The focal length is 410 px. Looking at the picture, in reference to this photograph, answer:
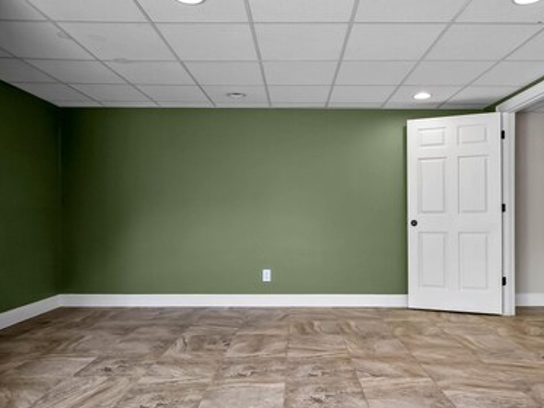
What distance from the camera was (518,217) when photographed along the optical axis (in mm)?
4615

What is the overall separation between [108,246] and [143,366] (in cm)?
232

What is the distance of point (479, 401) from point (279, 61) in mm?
2761

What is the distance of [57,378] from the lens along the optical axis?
282 centimetres

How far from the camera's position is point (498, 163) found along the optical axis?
4.21 meters

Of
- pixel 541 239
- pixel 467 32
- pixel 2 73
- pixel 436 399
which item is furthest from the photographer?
pixel 541 239

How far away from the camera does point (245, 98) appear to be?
176 inches

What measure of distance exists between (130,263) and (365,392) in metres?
3.41

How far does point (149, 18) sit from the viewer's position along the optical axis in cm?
267

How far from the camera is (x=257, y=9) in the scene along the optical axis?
250cm

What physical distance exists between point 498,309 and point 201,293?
3.27m

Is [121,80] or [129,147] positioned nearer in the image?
[121,80]

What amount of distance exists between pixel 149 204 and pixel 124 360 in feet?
7.26

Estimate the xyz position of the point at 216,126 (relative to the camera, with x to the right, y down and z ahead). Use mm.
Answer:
(-641, -925, 4953)

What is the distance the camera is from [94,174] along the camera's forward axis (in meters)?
5.02

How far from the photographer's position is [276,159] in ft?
16.1

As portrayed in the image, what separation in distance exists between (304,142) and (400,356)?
8.85 feet

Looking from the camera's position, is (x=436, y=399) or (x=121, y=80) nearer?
(x=436, y=399)

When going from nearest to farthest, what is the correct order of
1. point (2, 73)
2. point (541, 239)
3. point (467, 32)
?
point (467, 32) < point (2, 73) < point (541, 239)

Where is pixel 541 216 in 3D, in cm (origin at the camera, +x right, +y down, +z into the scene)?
(315, 14, 460)

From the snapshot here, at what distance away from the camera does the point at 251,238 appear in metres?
4.92

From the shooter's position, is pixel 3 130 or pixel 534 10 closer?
pixel 534 10

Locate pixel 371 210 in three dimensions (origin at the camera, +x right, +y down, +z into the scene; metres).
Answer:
(1.19, 0.08, 4.83)
